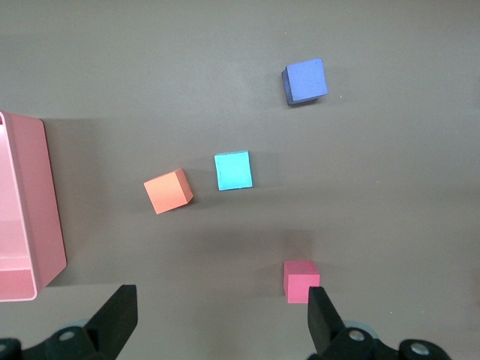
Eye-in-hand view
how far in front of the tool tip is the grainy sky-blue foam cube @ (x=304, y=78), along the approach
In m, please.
It's 0.327 meters.
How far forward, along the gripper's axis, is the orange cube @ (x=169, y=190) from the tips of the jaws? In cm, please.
The orange cube @ (x=169, y=190) is 34.0 centimeters ahead.
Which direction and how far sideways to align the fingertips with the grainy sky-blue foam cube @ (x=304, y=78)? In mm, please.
From here, 110 millimeters to the right.
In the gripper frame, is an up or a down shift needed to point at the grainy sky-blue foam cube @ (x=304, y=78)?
It's up.
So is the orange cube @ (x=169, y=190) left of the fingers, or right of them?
Left, I think.
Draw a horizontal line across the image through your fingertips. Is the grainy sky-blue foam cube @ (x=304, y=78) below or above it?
The grainy sky-blue foam cube @ (x=304, y=78) appears above the fingertips in the image.
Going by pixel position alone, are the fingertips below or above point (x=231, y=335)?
The fingertips appear above point (x=231, y=335) in the shot.
